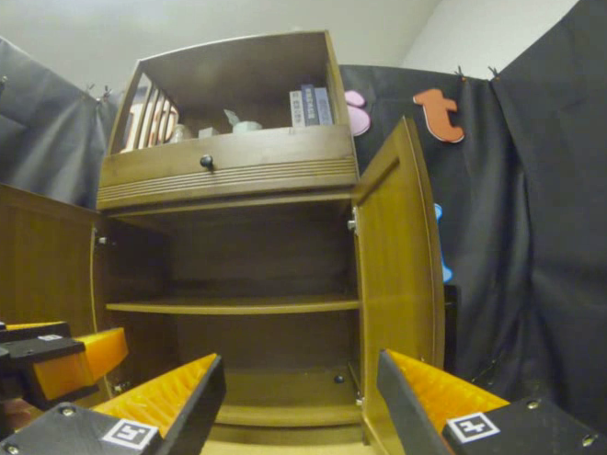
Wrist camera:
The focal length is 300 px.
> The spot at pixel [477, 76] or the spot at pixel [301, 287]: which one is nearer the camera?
spot at pixel [301, 287]
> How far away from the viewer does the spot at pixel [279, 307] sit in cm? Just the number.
54
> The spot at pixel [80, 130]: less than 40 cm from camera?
nope
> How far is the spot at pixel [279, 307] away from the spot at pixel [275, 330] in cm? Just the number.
37
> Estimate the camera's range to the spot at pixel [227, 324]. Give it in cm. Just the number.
87
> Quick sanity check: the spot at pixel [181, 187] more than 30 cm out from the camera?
yep
